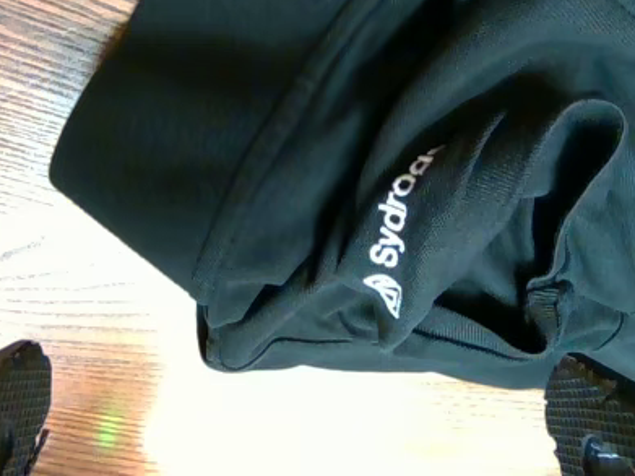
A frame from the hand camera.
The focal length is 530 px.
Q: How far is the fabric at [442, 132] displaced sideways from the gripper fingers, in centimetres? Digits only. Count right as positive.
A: 4.2
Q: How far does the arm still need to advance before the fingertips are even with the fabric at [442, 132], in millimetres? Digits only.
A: 75
